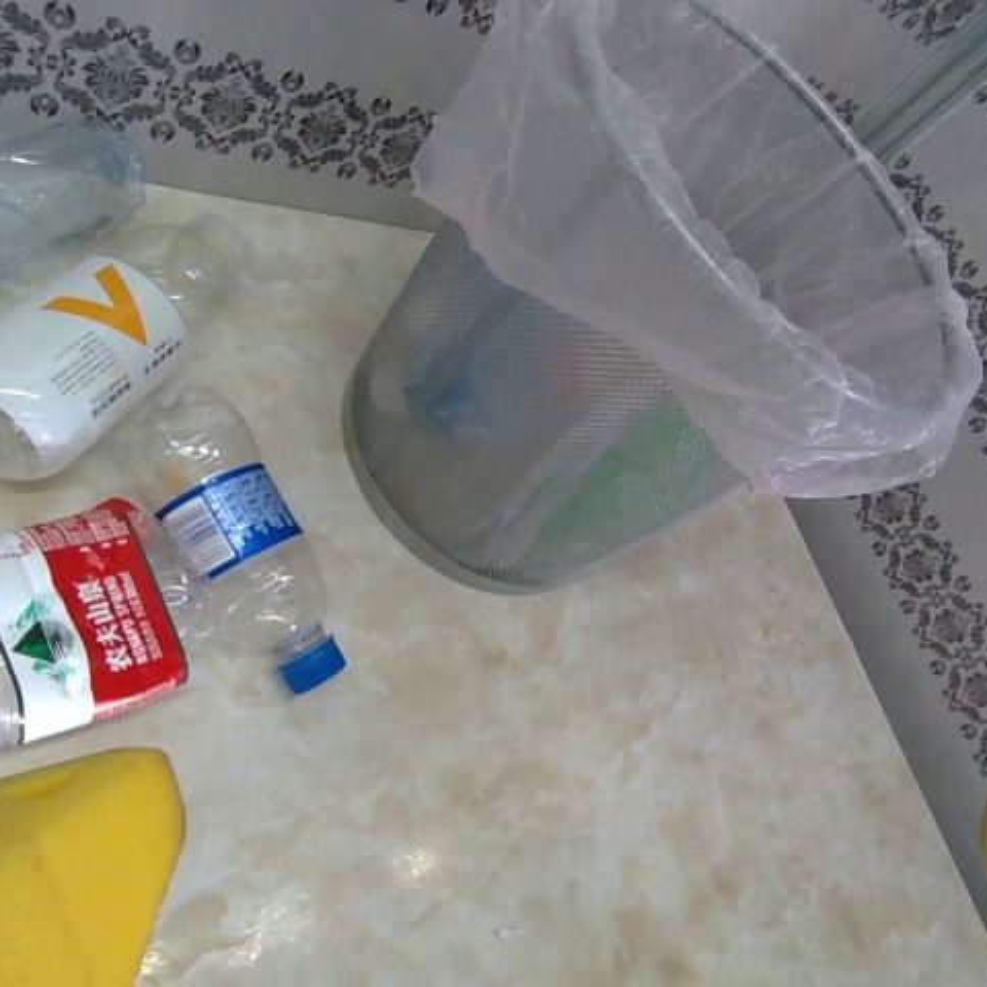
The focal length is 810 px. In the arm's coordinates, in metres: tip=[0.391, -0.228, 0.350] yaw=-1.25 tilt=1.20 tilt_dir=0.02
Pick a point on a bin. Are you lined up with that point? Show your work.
Bin: at (529, 473)
Where the gripper would land, going straight down: below the image
Error right in the image ≈ 0.120 m
Error up in the image ≈ 0.232 m
Image right, in the arm's axes = (cos(yaw), sin(yaw)) = (cos(-1.25), sin(-1.25)) = (0.315, -0.949)
Image up, in the arm's axes = (-sin(yaw), cos(yaw)) = (0.949, 0.315)
Move = error right × image right + error up × image up = 0.120 × (0.315, -0.949) + 0.232 × (0.949, 0.315) = (0.258, -0.041) m
Target = tip + move = (0.391, -0.228) + (0.258, -0.041) = (0.649, -0.269) m
Distance to move = √(0.258² + (-0.041)²) = 0.261 m
Lined up (within 0.02 m)? 0.261 ≥ 0.02, so no
